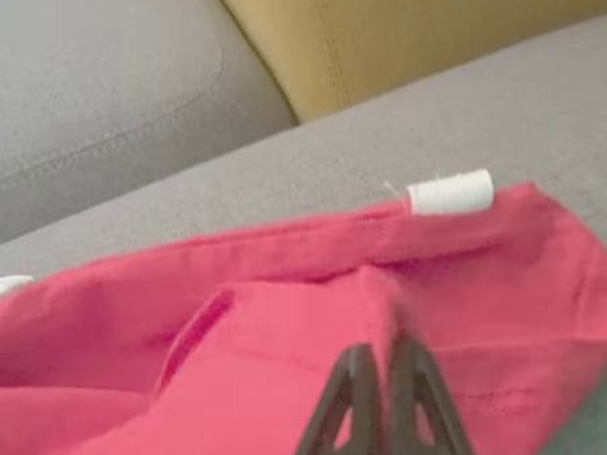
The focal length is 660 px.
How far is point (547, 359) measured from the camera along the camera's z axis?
0.17 m

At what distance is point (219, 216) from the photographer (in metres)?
0.30

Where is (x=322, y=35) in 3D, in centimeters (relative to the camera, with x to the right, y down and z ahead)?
(1.4, -12.7, 46.4)

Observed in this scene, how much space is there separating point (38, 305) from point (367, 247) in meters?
0.10

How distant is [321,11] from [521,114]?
19.2cm

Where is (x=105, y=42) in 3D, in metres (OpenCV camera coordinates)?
(-0.161, -0.150, 0.587)

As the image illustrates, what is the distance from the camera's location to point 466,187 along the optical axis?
0.19 m

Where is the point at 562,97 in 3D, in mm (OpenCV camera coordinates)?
(121, -61, 307)

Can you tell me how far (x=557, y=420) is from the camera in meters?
0.17

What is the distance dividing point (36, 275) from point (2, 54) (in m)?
0.36

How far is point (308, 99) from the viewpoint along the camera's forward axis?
52.5cm

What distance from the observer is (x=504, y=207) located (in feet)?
0.65

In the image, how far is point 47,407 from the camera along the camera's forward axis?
0.654 ft

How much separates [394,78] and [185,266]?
31.0 cm

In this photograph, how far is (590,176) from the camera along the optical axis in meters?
0.25

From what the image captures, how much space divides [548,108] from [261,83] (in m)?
0.30

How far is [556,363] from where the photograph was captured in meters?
0.17

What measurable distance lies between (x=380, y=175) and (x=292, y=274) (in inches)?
4.53
